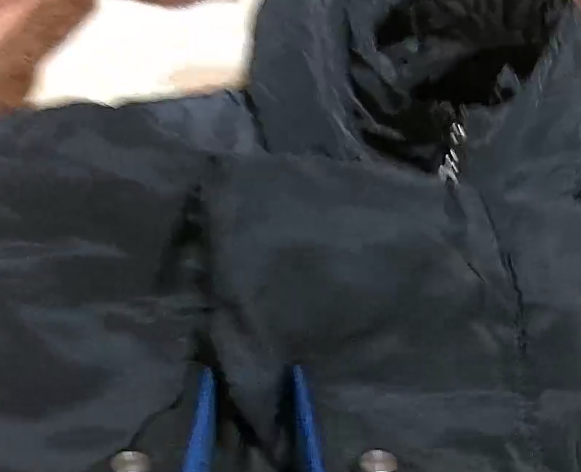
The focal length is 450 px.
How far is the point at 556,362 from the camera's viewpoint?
0.13 m

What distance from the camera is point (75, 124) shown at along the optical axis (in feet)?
0.51

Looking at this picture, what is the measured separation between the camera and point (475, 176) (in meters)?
0.23

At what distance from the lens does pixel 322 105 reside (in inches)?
8.46

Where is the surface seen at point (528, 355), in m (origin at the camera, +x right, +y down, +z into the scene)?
(0.081, 0.039, 0.133)

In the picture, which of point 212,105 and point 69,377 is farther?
point 212,105

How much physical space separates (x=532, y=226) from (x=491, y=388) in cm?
7.3

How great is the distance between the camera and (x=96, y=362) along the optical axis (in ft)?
0.37

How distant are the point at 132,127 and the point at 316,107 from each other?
9.3cm

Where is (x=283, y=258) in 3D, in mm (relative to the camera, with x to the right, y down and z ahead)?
(-2, 7, 132)

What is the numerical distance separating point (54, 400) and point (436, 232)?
129 mm

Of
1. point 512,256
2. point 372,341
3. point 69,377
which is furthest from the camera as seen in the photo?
point 512,256

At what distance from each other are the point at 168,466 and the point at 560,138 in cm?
26.4

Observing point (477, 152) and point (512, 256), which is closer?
point (512, 256)

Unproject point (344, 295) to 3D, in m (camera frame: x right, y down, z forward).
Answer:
(0.016, 0.017, 0.131)

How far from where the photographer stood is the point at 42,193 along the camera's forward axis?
0.13m

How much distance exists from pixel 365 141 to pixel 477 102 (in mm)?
74

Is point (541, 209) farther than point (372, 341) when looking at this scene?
Yes

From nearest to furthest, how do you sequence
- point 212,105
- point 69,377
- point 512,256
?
point 69,377
point 512,256
point 212,105

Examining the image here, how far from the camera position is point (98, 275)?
0.13m

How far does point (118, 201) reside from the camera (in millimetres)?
139

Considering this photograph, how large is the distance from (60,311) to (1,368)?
0.03 meters

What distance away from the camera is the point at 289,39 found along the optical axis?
0.23m
